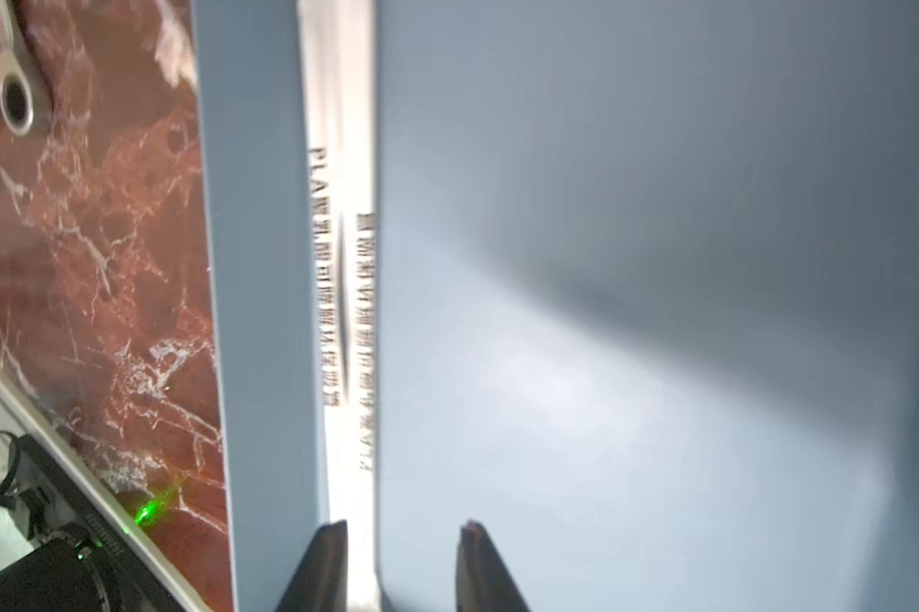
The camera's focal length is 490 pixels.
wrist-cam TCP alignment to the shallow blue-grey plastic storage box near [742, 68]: Right: 7.8 centimetres; up: 7.7 centimetres.
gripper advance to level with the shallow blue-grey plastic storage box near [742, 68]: 5.7 centimetres.
